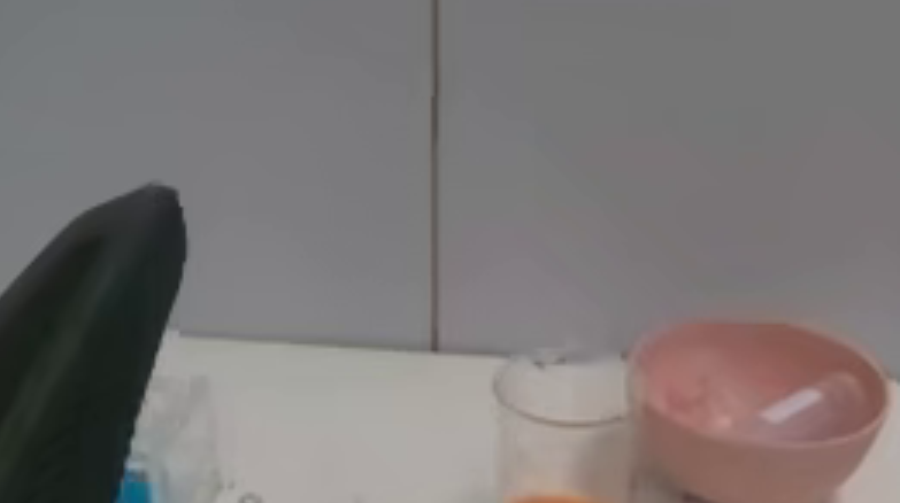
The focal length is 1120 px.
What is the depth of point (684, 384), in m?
0.702
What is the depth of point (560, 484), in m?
0.560
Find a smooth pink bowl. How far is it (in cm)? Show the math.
Pixel: (705, 363)
Edge pixels: (634, 411), (882, 424)
Size in the image = sqrt((882 - 634)**2 + (424 - 411)**2) = 248 px
Physical size ~ 14.7 cm
Distance from the camera = focal length * physical size / size in the image = 1120 * 14.7 / 248 = 66.4 cm
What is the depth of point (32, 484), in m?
0.085
